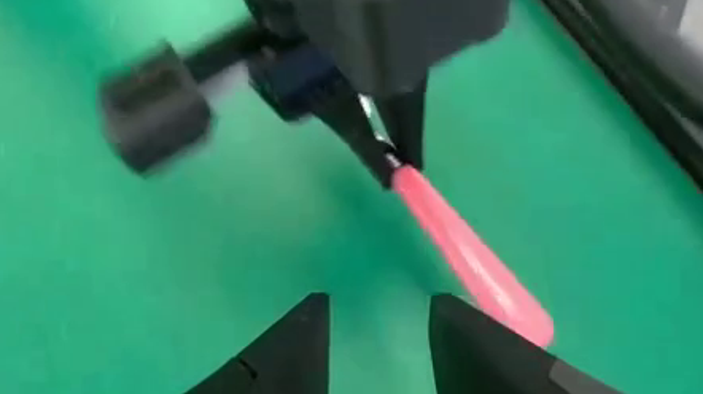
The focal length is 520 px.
The distance from the camera to the point at (287, 234) is 0.280 metres.
Measured in 3D, the distance from the point at (659, 286) to the point at (330, 185) is 0.179 metres.
Relative to the camera, the point at (323, 153) sits at a depth of 0.307 metres.
Seen from the camera, the point at (330, 185) lies at a depth of 0.296 metres.
Taking depth into account, the point at (417, 375) and the point at (287, 234) are 0.100 metres apart.
